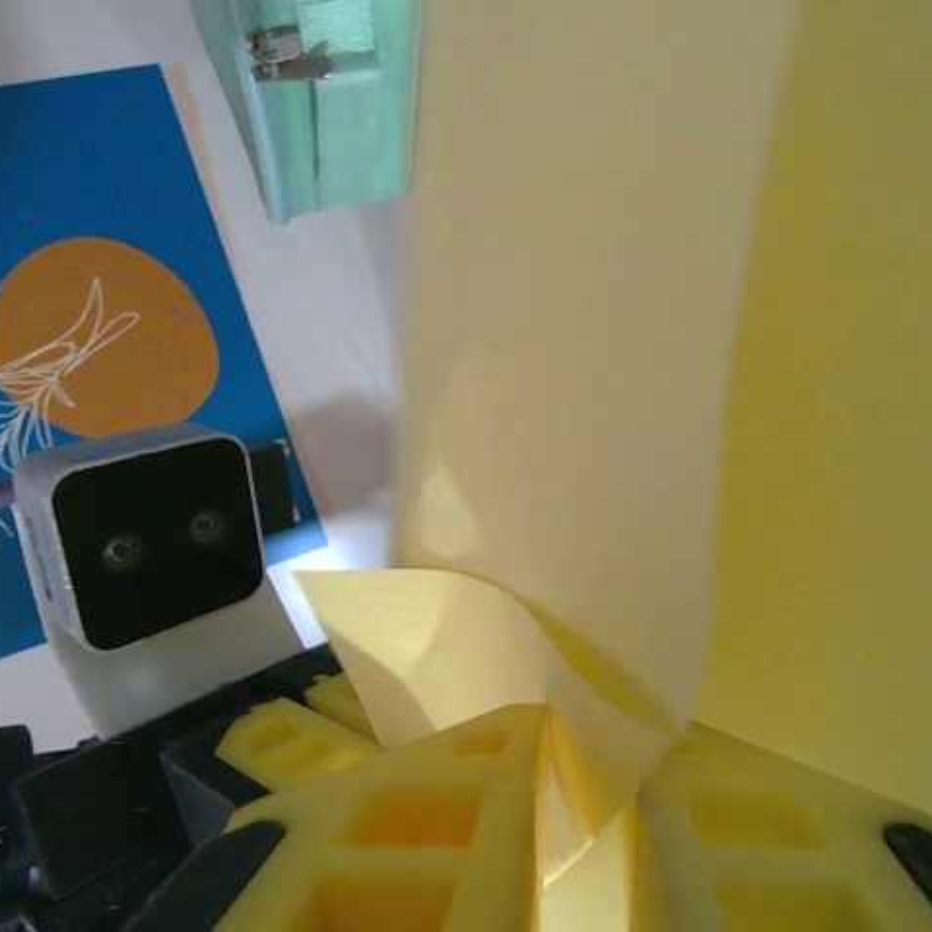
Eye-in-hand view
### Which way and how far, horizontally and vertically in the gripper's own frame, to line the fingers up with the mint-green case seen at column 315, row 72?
12.6 centimeters to the left, 7.8 centimeters up.

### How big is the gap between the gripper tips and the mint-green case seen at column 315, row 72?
36.4 centimeters.

